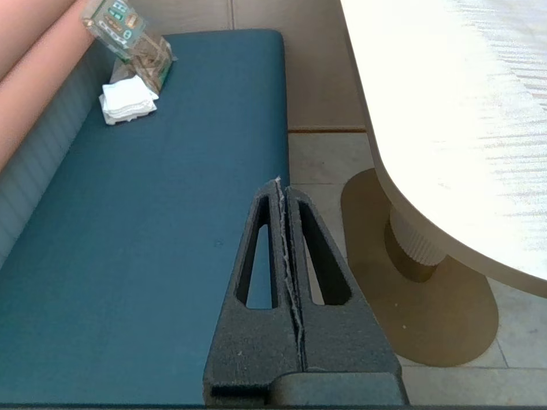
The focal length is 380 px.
Prompt: In this image, which is closer: the blue bench seat near x=134, y=228 or the spot at pixel x=127, y=119?
Response: The blue bench seat near x=134, y=228

Prompt: Quick check: how far is the spot at pixel x=127, y=119 from the blue bench seat near x=134, y=228 in cm?
Response: 40.0 centimeters

Prompt: Which would the camera see as farther away: the spot at pixel x=364, y=182 or the spot at pixel x=22, y=342?
Response: The spot at pixel x=364, y=182

